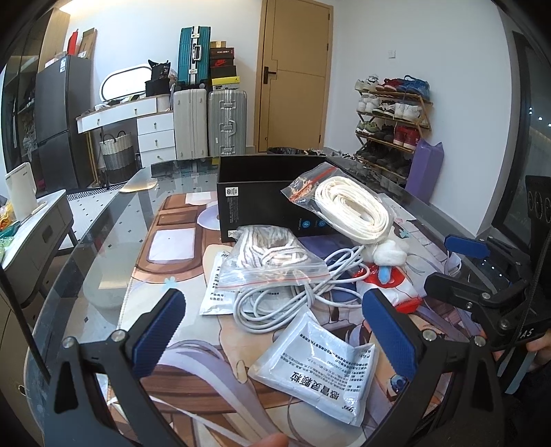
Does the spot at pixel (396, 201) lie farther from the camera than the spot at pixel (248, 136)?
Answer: No
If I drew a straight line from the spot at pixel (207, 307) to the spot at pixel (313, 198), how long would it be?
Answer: ~13.9cm
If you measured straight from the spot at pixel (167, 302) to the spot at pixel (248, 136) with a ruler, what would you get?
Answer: ~246.9cm
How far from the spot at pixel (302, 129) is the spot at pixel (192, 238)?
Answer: ~257.6cm
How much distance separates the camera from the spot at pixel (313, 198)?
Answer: ~20.3cm
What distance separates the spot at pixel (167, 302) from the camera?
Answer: ~8.7cm
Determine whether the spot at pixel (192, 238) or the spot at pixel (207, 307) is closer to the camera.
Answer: The spot at pixel (207, 307)
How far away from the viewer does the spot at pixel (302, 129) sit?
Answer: ~244.6cm
